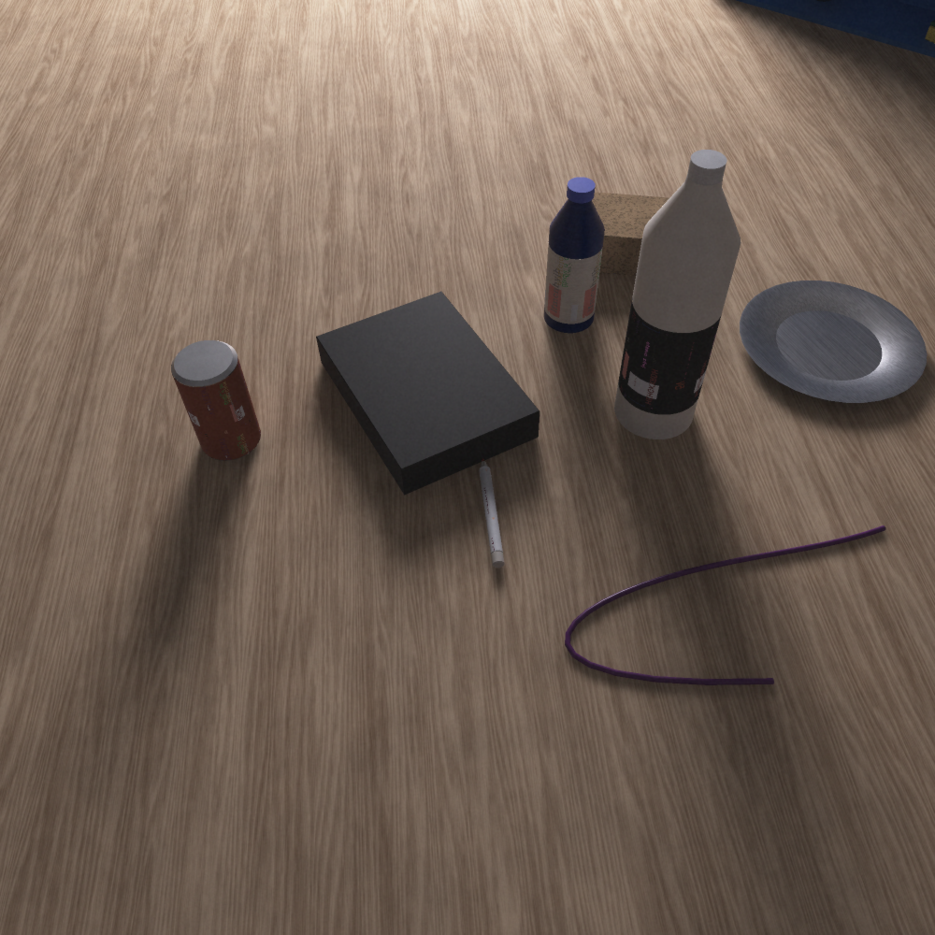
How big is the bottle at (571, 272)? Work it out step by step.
Physical size ≈ 18.9 cm
Edge pixels: (565, 332), (583, 177)
Size in the image = √((583 - 565)² + (332 - 177)²) = 156 px
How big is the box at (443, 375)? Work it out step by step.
Physical size ≈ 17.0 cm
Edge pixels: (362, 427), (488, 348)
Size in the image = √((488 - 362)² + (427 - 348)²) = 149 px
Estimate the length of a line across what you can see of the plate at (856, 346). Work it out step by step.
Physical size ≈ 21.1 cm
Edge pixels: (741, 318), (925, 364)
Size in the image = √((925 - 741)² + (364 - 318)²) = 190 px
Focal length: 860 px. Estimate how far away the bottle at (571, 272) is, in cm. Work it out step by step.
Depth = focal length × physical size / size in the image = 860 × 18.9 / 156 = 104.2 cm
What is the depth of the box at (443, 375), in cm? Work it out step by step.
Depth = focal length × physical size / size in the image = 860 × 17.0 / 149 = 98.1 cm
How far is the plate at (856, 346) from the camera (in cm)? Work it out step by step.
Depth = focal length × physical size / size in the image = 860 × 21.1 / 190 = 95.5 cm
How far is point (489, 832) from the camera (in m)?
0.68
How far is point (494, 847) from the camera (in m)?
0.68
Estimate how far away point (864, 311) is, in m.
1.05
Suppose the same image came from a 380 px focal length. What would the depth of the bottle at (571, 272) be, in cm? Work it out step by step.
Depth = focal length × physical size / size in the image = 380 × 18.9 / 156 = 46.0 cm
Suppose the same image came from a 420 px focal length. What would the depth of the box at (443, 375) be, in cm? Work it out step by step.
Depth = focal length × physical size / size in the image = 420 × 17.0 / 149 = 47.9 cm
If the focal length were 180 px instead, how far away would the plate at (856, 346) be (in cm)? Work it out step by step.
Depth = focal length × physical size / size in the image = 180 × 21.1 / 190 = 20.0 cm
